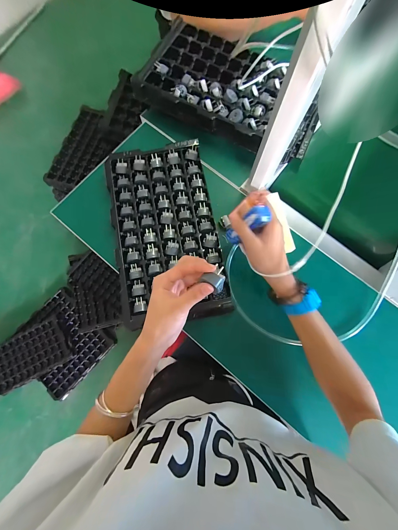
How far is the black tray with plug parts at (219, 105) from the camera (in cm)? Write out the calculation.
Opposite edges: (149, 57), (316, 127)
Real span ≈ 37.8 cm
Span in pixels = √((316 − 149)² + (127 − 57)²) = 181 px
Focal length ≈ 220 px
Distance from the camera = focal length × real span ÷ span in pixels = 220 × 37.8 ÷ 181 = 45.9 cm
